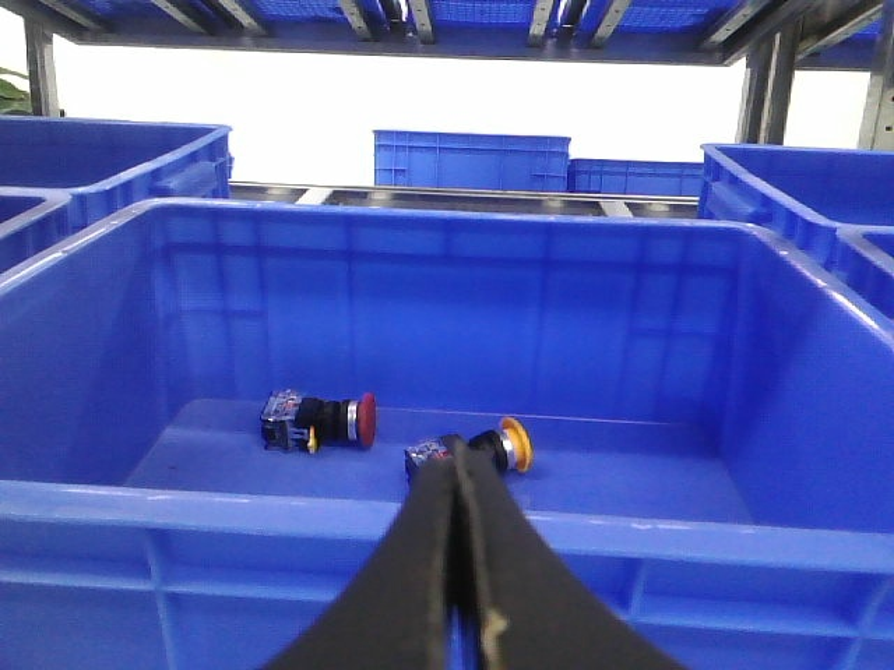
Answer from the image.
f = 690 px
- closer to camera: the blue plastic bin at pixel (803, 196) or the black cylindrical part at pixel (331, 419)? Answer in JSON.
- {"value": "black cylindrical part"}
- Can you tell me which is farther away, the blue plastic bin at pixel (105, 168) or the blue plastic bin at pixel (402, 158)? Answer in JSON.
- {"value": "blue plastic bin at pixel (402, 158)"}
